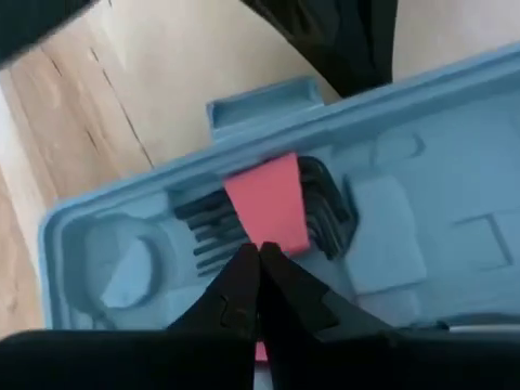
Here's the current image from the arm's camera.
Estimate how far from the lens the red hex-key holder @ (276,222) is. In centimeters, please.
about 11.0cm
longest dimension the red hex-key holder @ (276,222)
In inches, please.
about 1.2in
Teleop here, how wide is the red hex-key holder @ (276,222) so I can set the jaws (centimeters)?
about 2.1cm
